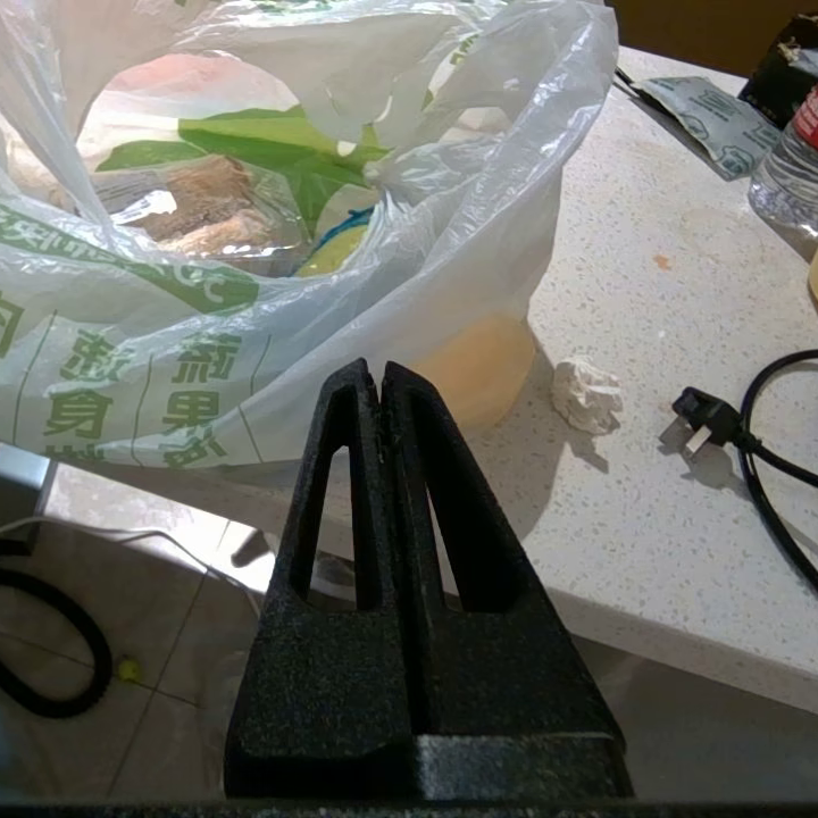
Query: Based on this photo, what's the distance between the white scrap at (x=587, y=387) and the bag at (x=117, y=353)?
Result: 10.4 inches.
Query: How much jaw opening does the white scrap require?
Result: 1.5 inches.
